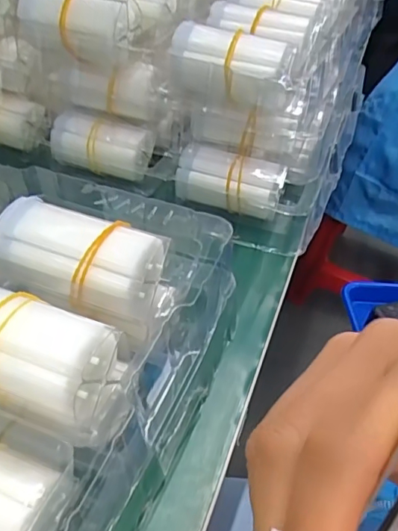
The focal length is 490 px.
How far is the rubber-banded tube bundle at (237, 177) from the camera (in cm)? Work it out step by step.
Endpoints: (177, 167), (281, 195)
True span ≈ 7.0 cm
Apparent span = √((281 − 177)² + (195 − 167)²) = 108 px
Distance from the camera = focal length × true span ÷ apparent span = 490 × 7.0 ÷ 108 = 31.8 cm
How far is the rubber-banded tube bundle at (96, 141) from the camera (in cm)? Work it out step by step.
Endpoints: (50, 132), (151, 158)
True span ≈ 7.3 cm
Apparent span = √((151 − 50)² + (158 − 132)²) = 104 px
Distance from the camera = focal length × true span ÷ apparent span = 490 × 7.3 ÷ 104 = 34.4 cm
